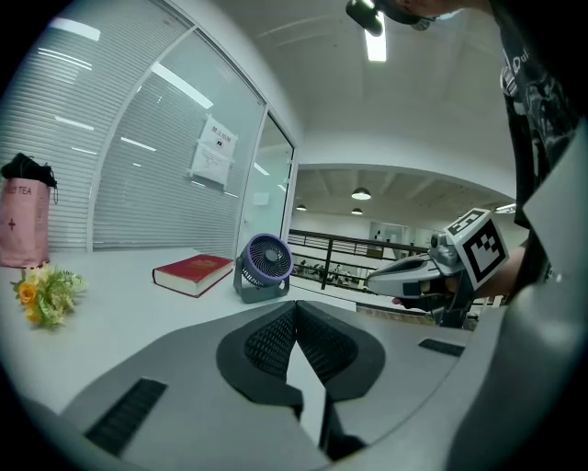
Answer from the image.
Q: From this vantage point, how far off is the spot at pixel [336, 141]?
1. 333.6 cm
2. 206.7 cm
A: 2
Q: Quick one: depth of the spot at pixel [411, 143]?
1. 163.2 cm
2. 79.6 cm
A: 1
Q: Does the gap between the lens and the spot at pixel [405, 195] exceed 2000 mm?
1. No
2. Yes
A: 2
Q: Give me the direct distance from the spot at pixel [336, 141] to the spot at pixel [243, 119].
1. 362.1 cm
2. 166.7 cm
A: 2
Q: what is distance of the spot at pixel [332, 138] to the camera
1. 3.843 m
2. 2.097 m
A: 2
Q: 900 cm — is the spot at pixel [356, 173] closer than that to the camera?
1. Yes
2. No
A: 1
